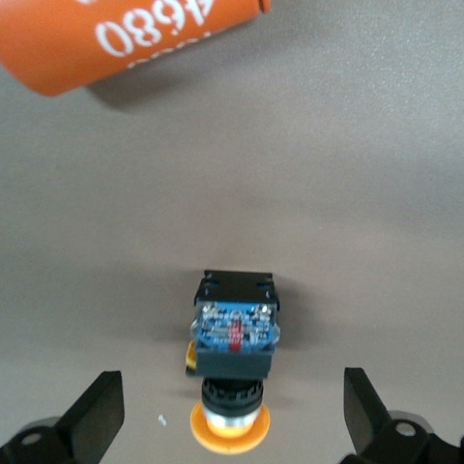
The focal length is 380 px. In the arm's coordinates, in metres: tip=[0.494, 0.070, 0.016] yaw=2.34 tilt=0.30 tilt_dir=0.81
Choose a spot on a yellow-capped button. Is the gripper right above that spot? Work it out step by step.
Yellow-capped button: pixel (235, 333)
Going straight down, the gripper lands at: (235, 377)
Offset right in the picture ≈ 0.001 m
Offset up in the picture ≈ 0.023 m
Picture right, in the arm's axes = (cos(yaw), sin(yaw)) = (cos(2.34), sin(2.34)) = (-0.696, 0.718)
Picture up, in the arm's axes = (-sin(yaw), cos(yaw)) = (-0.718, -0.696)
Move = offset right × picture right + offset up × picture up = 0.001 × (-0.696, 0.718) + 0.023 × (-0.718, -0.696) = (-0.017, -0.015) m
New position = tip + move = (0.494, 0.070) + (-0.017, -0.015) = (0.477, 0.055) m
Distance to move = √((-0.017)² + (-0.015)²) = 0.023 m
Lined up (within 0.02 m)? 0.023 ≥ 0.02, so no
